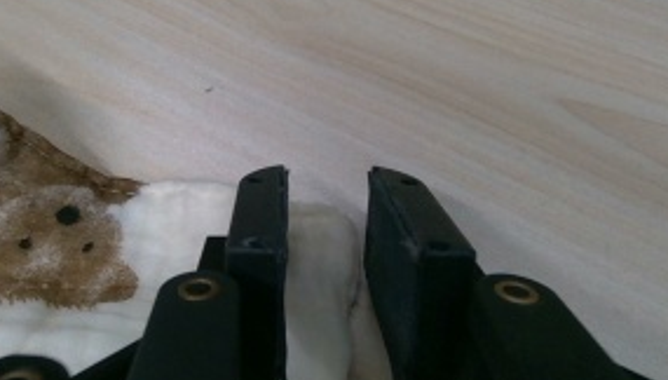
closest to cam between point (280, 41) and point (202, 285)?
point (202, 285)

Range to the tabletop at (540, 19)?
142 mm

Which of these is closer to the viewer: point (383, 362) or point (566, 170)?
point (383, 362)

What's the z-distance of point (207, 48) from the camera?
138 mm

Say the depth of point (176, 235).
94 mm

